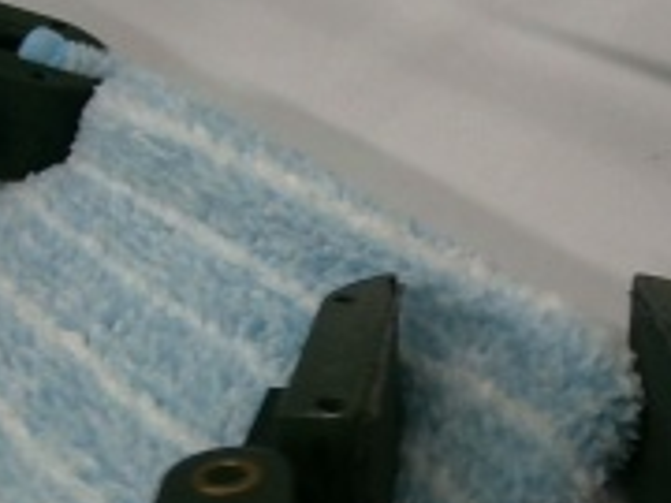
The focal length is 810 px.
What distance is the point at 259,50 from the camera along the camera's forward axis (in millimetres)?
180

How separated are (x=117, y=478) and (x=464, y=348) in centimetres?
5.0

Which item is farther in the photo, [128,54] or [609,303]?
[128,54]

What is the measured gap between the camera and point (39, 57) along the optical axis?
16.9 cm

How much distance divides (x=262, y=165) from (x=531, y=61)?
53 millimetres

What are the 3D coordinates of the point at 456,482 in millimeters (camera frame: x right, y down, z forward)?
(14, 26, 88)

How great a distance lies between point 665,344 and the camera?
0.077m

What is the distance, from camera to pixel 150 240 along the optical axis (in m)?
0.139

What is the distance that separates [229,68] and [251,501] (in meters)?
0.133

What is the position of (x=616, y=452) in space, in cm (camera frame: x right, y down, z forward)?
(3.0, 2.2, 8.3)

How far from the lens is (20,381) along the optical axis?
13.1 centimetres

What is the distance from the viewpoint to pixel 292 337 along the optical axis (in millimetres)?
111

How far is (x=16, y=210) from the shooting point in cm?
16.1

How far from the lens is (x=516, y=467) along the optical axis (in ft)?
0.280

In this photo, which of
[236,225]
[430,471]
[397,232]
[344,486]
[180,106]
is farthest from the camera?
[180,106]

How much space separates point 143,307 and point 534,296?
6.4 cm

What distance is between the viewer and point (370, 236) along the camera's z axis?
0.374 ft

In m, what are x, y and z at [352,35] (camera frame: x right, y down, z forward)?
(0.004, -0.045, 0.171)

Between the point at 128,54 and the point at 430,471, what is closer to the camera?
the point at 430,471

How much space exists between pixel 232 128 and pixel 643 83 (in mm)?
72

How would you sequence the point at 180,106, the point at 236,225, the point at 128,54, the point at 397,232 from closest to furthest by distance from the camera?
the point at 397,232
the point at 236,225
the point at 180,106
the point at 128,54

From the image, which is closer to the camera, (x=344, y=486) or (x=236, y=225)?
(x=344, y=486)
